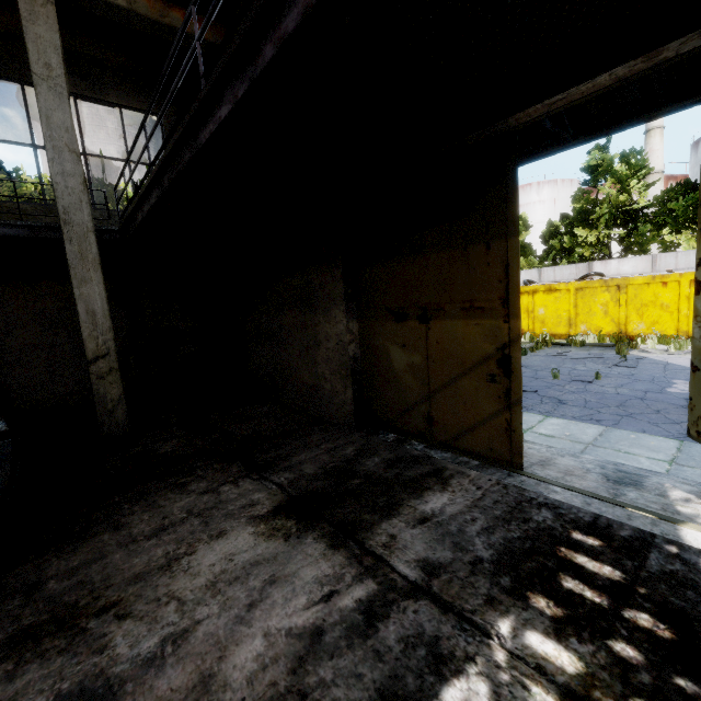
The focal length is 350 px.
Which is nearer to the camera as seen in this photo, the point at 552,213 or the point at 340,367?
the point at 340,367

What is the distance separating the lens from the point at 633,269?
19.7 meters

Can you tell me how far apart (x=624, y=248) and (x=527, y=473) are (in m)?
26.1

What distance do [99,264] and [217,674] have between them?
6569 millimetres

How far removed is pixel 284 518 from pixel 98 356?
16.3 feet

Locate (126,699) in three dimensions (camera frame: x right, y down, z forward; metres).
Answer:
(-1.34, 2.08, 2.09)

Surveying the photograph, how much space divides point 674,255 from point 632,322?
7811 millimetres

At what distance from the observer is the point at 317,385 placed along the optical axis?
6879 mm

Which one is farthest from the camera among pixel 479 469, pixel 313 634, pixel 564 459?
pixel 564 459

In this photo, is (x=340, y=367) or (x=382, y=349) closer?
(x=382, y=349)

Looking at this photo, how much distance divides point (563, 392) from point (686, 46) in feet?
24.0

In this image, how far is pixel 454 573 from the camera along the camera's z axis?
2.82m

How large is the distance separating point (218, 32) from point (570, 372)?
480 inches

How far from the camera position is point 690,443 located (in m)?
5.48

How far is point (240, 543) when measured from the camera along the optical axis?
3400 mm

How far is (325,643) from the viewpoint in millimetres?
2330

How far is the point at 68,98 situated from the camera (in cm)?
591

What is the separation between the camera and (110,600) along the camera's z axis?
9.32 ft

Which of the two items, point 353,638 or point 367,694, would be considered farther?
point 353,638

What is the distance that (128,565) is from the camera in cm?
323

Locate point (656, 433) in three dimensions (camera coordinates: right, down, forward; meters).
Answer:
(5.17, 1.40, 5.92)

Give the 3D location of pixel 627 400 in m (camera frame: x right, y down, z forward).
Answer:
(6.02, 1.08, 7.63)

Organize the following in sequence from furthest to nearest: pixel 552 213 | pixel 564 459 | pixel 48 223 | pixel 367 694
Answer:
1. pixel 552 213
2. pixel 48 223
3. pixel 564 459
4. pixel 367 694
